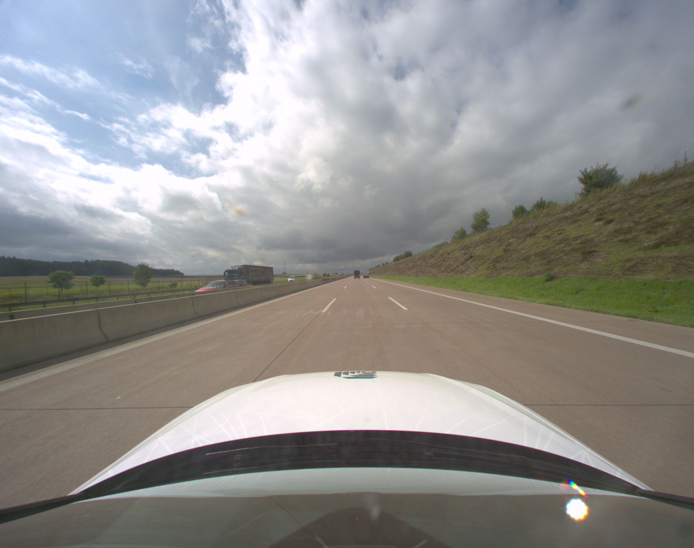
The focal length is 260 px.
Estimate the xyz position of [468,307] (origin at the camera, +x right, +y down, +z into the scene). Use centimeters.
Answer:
(512, 152, 1144)

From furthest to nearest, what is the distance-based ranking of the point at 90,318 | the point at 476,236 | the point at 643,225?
the point at 476,236
the point at 643,225
the point at 90,318

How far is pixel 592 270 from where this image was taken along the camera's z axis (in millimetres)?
16146

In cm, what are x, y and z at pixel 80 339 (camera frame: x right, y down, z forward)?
(-591, 145, 566)

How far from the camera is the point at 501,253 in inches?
1265

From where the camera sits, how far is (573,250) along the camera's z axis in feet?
66.0

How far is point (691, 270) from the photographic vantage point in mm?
11277

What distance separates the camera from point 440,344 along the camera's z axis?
559 cm

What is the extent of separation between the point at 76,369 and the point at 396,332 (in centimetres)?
629

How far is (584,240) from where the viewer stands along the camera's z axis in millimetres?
20177

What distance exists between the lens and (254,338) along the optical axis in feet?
21.0

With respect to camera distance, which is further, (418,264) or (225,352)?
(418,264)

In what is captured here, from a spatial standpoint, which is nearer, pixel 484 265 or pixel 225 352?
pixel 225 352

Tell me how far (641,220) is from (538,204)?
28.1 m

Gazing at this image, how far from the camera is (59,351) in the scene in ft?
17.0

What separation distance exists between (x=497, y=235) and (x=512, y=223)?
338cm

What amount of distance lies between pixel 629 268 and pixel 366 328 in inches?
635

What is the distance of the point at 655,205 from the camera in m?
18.0

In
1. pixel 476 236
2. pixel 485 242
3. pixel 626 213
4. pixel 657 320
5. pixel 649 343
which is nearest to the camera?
pixel 649 343

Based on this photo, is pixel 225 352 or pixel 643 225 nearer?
pixel 225 352

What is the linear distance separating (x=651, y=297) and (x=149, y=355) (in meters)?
18.2

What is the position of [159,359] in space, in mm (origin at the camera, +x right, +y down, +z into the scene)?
(-3658, 1625, 4930)

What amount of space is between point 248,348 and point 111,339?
12.1 ft
